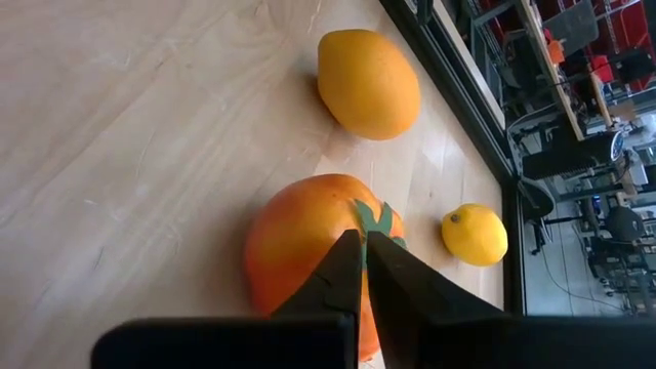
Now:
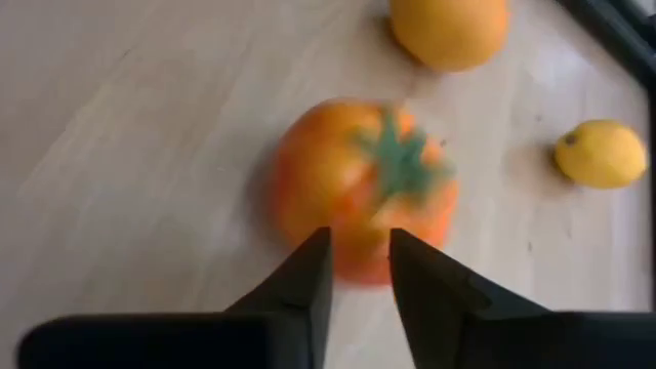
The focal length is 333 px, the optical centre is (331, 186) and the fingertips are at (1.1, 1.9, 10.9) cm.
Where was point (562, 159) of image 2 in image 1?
[446, 234]
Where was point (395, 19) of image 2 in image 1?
[321, 80]
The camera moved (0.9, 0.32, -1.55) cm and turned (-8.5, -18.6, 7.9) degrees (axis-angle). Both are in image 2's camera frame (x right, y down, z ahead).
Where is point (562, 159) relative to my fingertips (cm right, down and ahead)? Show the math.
Match in image 1: (446, 234)
Lens distortion: small
Corrected for the turn = (446, 234) rotated by (8.5, 18.6, -7.9) degrees = (590, 161)
Parallax in x = 590 - 562 = 28 px
Pixels from centre = 590 - 331 = 259 px
Depth = (focal length · move right - pixels from centre · move ahead) / parallax = (333 · 0.9 - 259 · (-1.55)) / 28 = (299.7 - (-401.45)) / 28 = 701.15 / 28 = 25.0 cm
Right of the camera ≈ 17.5 cm
Down from the camera ≈ -2.0 cm
Offset = (right, down, depth) - fingertips = (17.5, -2.0, 25.0) - (1.1, 1.9, 10.9) = (16.4, -3.9, 14.1) cm
If I closed now, would that point be between the fingertips? no
